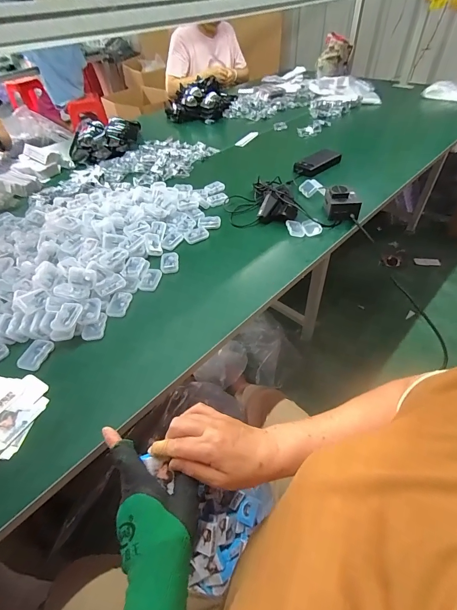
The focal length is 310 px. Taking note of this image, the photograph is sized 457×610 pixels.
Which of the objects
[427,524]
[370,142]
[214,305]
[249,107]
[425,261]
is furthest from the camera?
[425,261]

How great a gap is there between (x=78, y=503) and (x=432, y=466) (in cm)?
88.6

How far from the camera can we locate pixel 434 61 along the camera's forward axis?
1.425 metres

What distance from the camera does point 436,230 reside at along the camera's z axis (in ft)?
5.753

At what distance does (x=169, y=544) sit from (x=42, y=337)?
388 millimetres

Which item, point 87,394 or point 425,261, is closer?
point 87,394

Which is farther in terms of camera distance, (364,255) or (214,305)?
(364,255)

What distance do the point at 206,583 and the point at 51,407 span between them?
520 millimetres

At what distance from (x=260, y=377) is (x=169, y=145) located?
93.1 centimetres

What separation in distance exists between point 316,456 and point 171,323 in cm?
38.4

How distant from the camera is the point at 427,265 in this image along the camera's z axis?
162.5 cm

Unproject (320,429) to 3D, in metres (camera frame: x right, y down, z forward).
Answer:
(0.117, 0.159, 0.392)

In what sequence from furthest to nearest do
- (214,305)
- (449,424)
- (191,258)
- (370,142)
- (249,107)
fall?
1. (370,142)
2. (249,107)
3. (191,258)
4. (214,305)
5. (449,424)

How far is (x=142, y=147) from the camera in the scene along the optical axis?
106.9 cm

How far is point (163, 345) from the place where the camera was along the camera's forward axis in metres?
0.602

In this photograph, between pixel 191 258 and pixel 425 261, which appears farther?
pixel 425 261

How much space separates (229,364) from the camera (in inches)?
44.65

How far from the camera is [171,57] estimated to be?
5.059ft

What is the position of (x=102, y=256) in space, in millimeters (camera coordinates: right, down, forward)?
(-257, -100, 623)

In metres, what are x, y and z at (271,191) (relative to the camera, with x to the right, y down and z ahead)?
(0.102, -0.271, 0.732)

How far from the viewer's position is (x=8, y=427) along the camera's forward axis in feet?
1.375

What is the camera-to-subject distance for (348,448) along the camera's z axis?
27.1cm

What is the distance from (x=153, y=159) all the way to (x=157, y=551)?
1.031 metres
